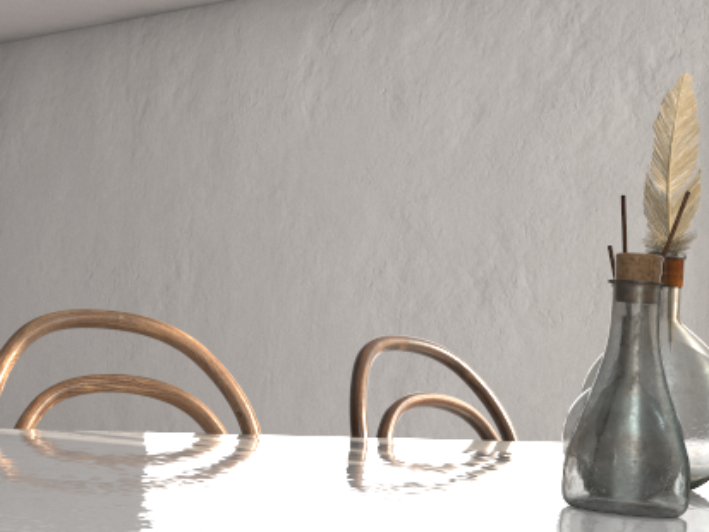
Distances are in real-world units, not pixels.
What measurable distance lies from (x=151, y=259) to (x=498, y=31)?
2264 mm

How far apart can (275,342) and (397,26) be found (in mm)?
1464

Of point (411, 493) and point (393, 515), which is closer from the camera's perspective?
point (393, 515)

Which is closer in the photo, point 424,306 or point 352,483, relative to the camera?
point 352,483

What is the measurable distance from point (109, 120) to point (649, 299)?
6642 mm

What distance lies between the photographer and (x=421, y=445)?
194 cm

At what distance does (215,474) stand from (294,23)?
18.4 feet

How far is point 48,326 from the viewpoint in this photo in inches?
73.0

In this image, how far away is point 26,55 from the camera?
832cm

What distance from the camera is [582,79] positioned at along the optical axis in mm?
5615

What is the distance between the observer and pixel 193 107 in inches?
284

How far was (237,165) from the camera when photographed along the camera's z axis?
694 cm

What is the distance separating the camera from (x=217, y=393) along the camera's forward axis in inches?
272

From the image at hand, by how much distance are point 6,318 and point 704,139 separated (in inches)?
171

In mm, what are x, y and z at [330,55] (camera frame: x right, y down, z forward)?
(-106, -907, 6570)

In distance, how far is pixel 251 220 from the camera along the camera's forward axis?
684cm

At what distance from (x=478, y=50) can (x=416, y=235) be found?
0.77 metres

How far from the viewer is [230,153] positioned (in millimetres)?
6985

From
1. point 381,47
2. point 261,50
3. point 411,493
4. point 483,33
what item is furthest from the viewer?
point 261,50

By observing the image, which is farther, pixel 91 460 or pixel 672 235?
pixel 672 235

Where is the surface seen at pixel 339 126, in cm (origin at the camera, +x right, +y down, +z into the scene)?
(-7, -60, 650)

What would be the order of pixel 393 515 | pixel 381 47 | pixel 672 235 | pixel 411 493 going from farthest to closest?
pixel 381 47 → pixel 672 235 → pixel 411 493 → pixel 393 515

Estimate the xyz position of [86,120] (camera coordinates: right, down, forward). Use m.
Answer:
(-1.40, -0.76, 7.84)
